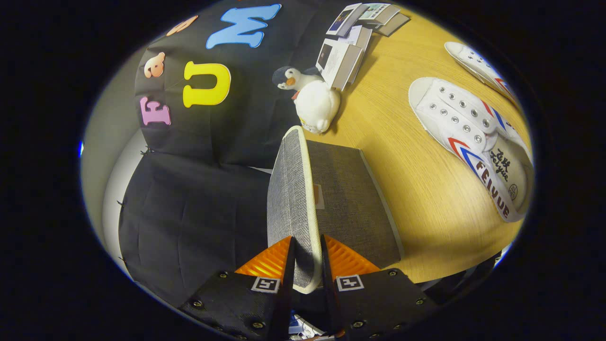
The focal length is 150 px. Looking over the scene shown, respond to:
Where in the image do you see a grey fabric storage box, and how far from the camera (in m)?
[350,199], 0.217 m

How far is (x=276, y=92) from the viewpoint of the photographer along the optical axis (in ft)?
2.233

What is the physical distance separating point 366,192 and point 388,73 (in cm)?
30.2

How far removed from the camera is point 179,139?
805mm

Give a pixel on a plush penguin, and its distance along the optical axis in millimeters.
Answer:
(315,102), 389 millimeters

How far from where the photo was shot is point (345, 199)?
0.697 feet

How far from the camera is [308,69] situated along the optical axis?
0.416 metres

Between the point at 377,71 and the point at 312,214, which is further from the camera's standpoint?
the point at 377,71

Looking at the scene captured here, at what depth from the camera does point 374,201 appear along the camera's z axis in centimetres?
24.1

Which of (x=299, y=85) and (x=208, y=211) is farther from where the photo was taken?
(x=208, y=211)

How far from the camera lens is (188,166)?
34.16 inches

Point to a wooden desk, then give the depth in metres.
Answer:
(402, 156), 0.235 metres

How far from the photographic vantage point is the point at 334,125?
472 millimetres

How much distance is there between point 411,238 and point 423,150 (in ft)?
0.543

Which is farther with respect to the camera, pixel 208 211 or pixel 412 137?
pixel 208 211

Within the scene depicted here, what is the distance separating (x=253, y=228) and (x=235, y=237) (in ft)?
0.417

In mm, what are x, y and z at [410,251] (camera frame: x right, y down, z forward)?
(172, 143, 188)

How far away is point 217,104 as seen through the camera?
67.6 cm

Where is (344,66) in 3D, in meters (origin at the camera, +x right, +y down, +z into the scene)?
(0.090, -0.308, 0.277)

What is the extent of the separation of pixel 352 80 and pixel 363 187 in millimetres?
346
